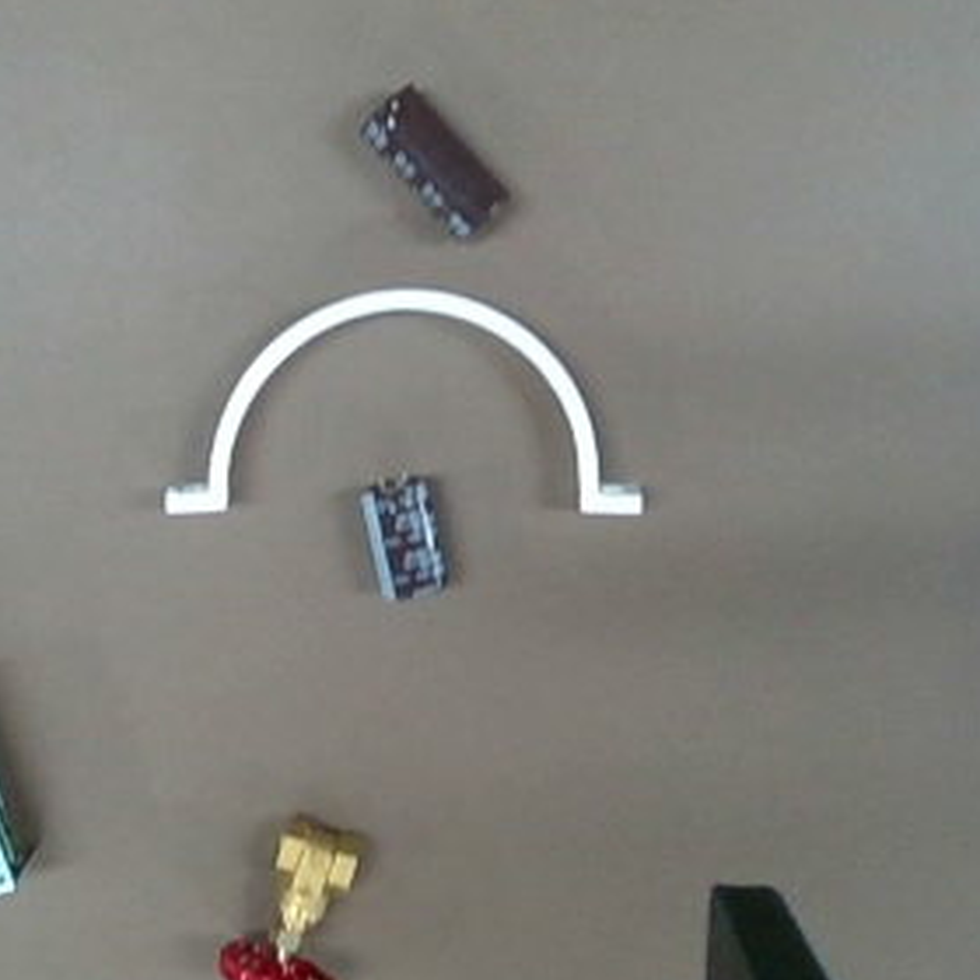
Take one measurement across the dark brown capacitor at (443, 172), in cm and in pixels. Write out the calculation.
Real span ≈ 6.6 cm
Opposite edges: (379, 103), (491, 224)
Apparent span = √((491 − 379)² + (224 − 103)²) = 165 px
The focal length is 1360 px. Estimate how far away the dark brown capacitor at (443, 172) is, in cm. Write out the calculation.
Depth = focal length × real span ÷ apparent span = 1360 × 6.6 ÷ 165 = 54.4 cm
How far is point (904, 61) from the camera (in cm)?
56.6
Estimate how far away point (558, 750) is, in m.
0.604
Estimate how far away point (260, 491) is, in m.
0.586
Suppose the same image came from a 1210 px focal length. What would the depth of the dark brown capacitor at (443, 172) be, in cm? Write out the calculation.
Depth = focal length × real span ÷ apparent span = 1210 × 6.6 ÷ 165 = 48.4 cm
